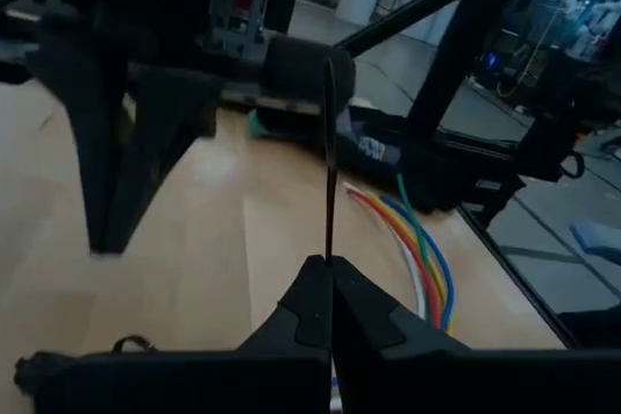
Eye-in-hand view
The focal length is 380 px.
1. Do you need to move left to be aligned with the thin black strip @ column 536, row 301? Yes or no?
No.
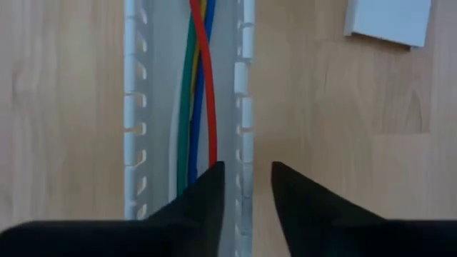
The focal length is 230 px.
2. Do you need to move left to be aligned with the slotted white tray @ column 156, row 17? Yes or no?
Yes.
